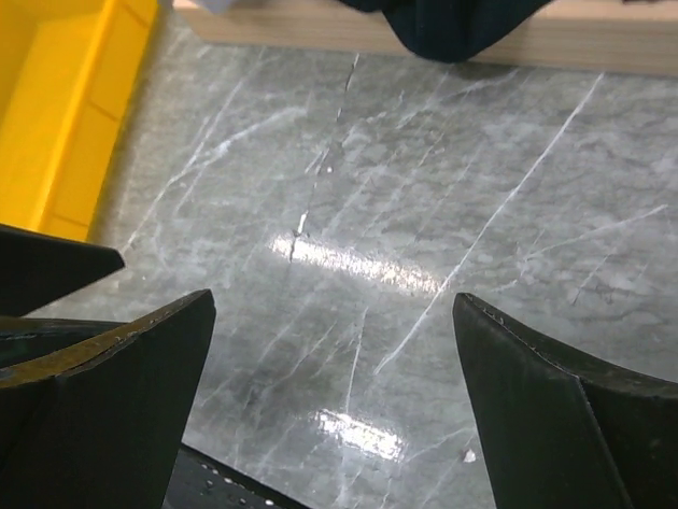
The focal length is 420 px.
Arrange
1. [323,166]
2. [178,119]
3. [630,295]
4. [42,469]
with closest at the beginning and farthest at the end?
1. [42,469]
2. [630,295]
3. [323,166]
4. [178,119]

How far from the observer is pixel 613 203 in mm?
281

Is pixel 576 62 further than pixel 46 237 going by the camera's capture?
Yes

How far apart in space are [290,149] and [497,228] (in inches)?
7.76

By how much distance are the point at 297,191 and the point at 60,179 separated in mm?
236

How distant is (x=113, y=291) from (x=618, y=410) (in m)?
0.448

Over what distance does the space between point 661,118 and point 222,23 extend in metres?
0.390

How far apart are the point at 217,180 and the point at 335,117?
0.421ft

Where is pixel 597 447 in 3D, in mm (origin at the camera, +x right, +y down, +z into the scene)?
(40, 30, 64)

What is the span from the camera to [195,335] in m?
0.134

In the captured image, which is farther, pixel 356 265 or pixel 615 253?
pixel 356 265

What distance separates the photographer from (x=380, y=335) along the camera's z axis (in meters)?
0.315

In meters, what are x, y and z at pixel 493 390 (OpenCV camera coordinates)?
(0.041, 0.036, 0.110)

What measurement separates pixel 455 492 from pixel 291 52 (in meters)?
0.405

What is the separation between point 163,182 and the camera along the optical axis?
17.09 inches

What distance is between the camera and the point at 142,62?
49.7cm

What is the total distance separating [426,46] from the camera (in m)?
0.296

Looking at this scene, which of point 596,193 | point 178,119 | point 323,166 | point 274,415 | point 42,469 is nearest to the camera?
point 42,469

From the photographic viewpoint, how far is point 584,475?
0.068 m

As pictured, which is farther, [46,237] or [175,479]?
[175,479]

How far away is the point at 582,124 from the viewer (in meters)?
0.302

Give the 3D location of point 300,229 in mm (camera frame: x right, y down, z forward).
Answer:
(-33, -21, 362)

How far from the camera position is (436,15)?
27.9cm
